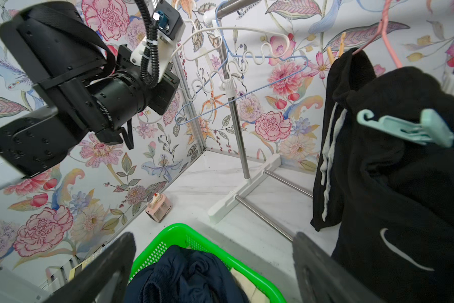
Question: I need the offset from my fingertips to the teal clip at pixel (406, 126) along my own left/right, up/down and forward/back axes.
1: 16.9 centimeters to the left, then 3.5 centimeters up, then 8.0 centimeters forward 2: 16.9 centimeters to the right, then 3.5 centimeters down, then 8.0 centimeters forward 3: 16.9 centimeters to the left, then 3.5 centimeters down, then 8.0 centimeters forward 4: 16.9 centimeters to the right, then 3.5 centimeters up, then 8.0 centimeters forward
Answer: 4: 16.9 centimeters to the right, then 3.5 centimeters up, then 8.0 centimeters forward

